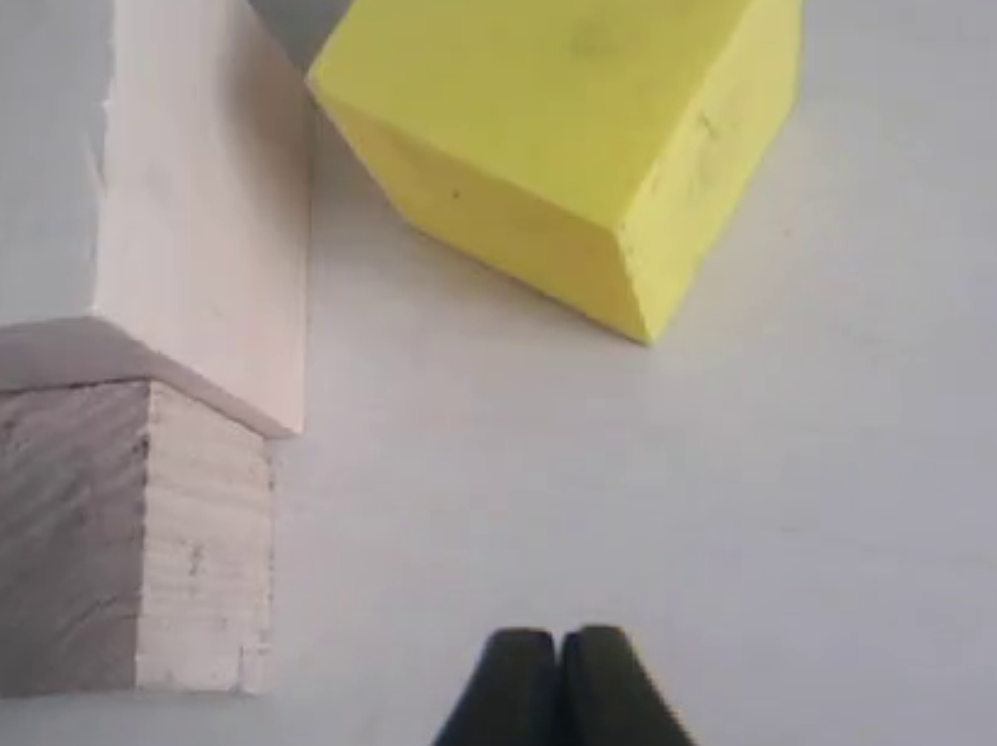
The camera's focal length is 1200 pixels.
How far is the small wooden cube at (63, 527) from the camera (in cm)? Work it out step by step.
True size ≈ 4.9 cm
Edges: (58, 389), (69, 690)
Size in pixels = √((69 - 58)² + (690 - 389)²) = 301 px
Depth = focal length · true size / size in pixels = 1200 · 4.9 / 301 = 19.5 cm
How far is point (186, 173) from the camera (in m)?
0.21
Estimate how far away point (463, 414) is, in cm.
24.0
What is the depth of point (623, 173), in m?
0.18
